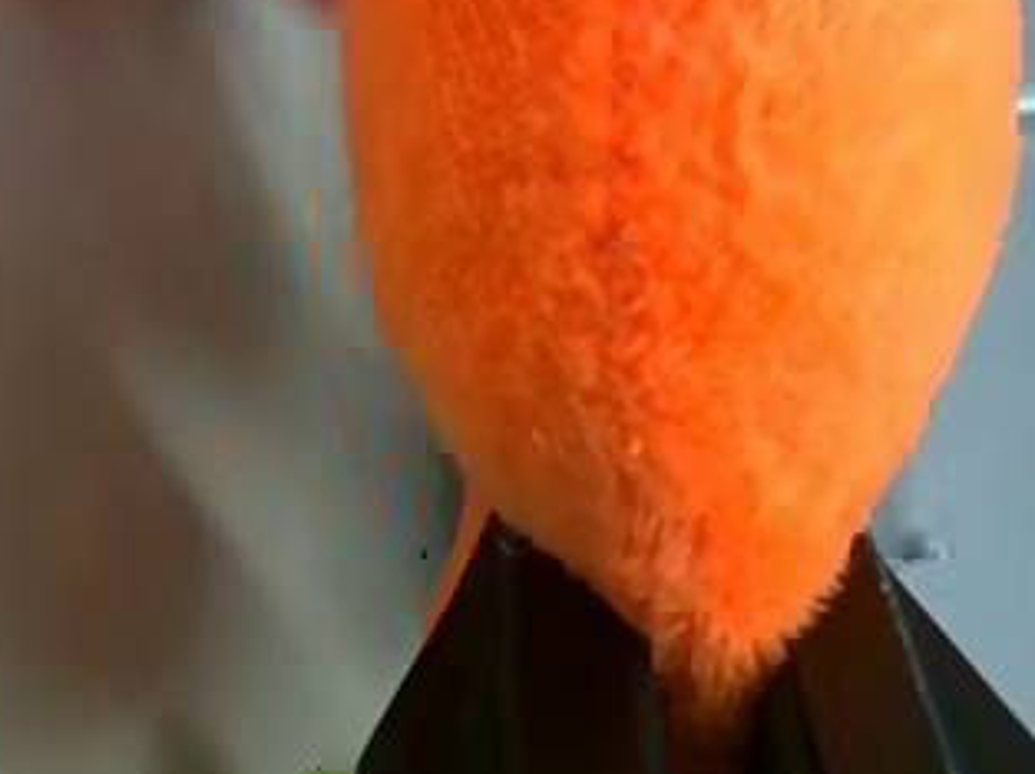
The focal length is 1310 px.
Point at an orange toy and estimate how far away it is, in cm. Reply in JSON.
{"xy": [682, 170], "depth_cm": 6.0}
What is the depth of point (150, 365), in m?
0.146
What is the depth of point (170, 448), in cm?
14.8
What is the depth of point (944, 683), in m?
0.068
